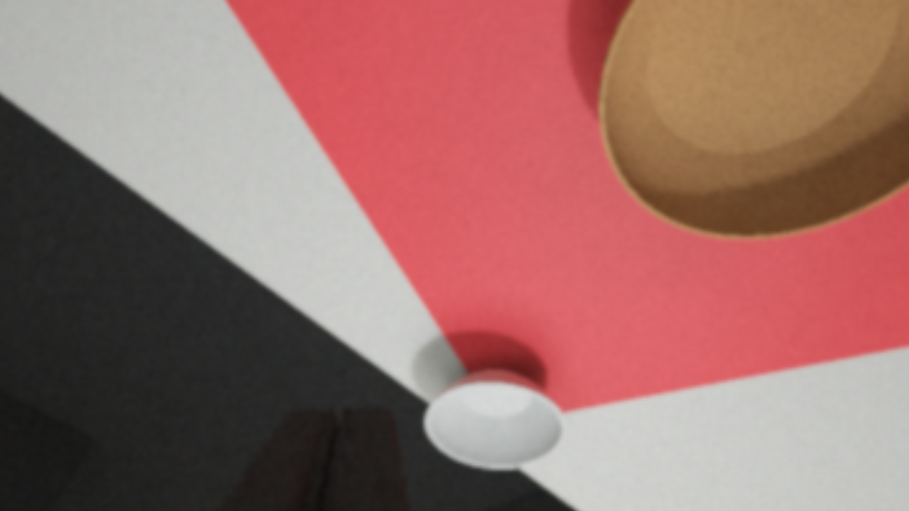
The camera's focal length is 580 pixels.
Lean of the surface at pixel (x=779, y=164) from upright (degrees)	50
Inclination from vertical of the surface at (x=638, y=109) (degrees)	50
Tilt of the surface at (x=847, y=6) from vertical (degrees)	90
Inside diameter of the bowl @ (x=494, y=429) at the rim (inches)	3
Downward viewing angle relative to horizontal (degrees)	52
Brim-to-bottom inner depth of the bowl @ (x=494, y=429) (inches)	1
